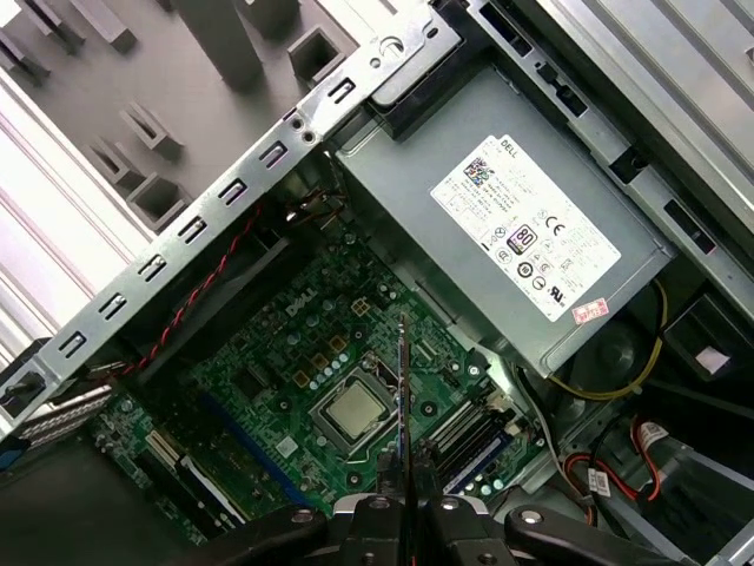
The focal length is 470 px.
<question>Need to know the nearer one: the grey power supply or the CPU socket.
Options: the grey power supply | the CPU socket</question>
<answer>the grey power supply</answer>
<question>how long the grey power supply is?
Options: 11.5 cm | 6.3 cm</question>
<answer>11.5 cm</answer>
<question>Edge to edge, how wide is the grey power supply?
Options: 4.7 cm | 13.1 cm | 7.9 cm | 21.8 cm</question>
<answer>7.9 cm</answer>
